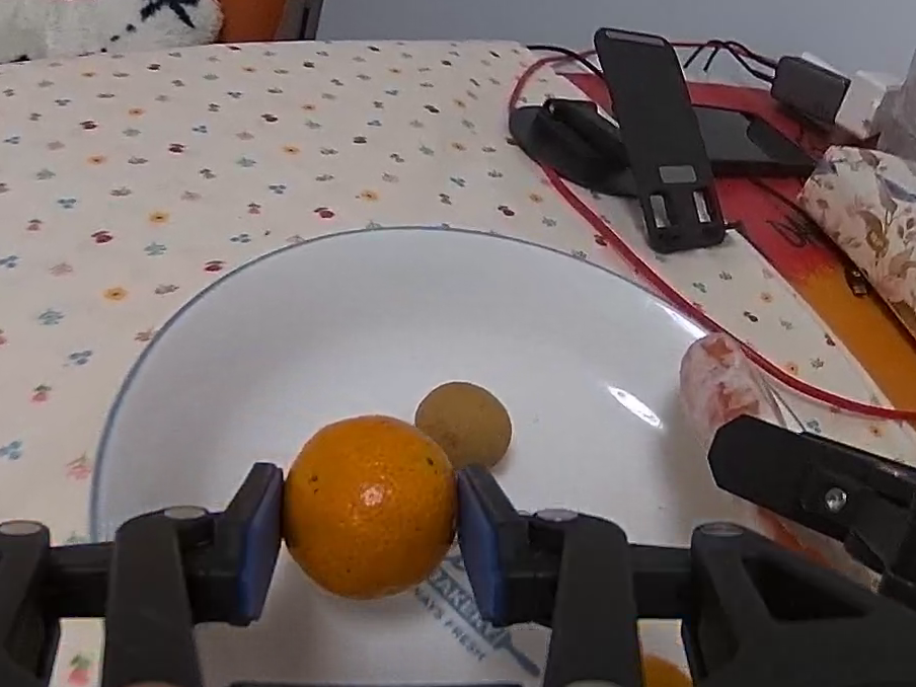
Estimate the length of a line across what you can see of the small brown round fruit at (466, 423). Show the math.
Actual size ≈ 2.8 cm
Edge pixels: (434, 387), (500, 461)
Size in the image = √((500 − 434)² + (461 − 387)²) = 99 px
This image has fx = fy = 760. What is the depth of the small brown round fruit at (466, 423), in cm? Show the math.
Depth = focal length × actual size ÷ size in the image = 760 × 2.8 ÷ 99 = 21.5 cm
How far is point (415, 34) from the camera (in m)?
1.448
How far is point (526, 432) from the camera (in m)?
0.230
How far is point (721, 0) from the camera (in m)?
0.851
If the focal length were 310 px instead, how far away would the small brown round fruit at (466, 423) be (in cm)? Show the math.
Depth = focal length × actual size ÷ size in the image = 310 × 2.8 ÷ 99 = 8.8 cm
